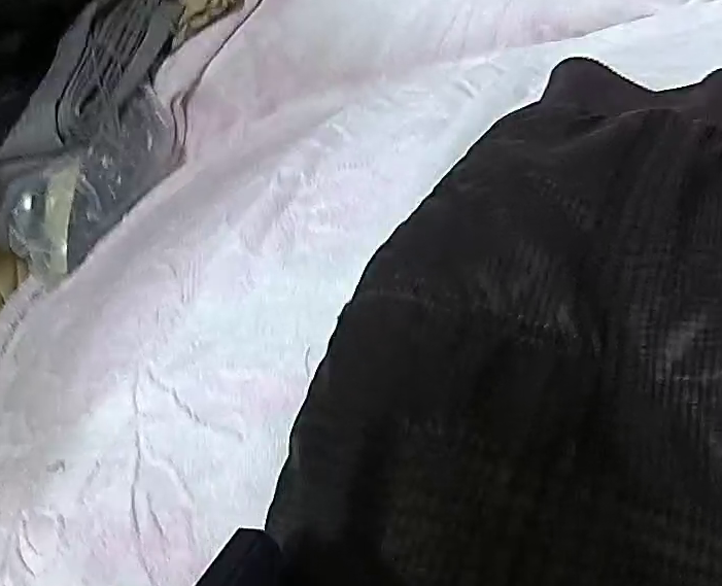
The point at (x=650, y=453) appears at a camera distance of 114 mm.
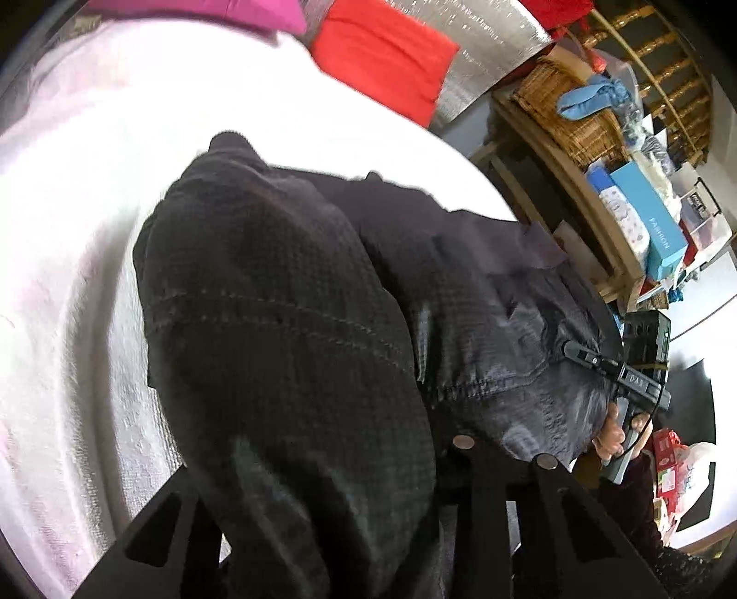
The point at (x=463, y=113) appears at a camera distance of 830 mm.
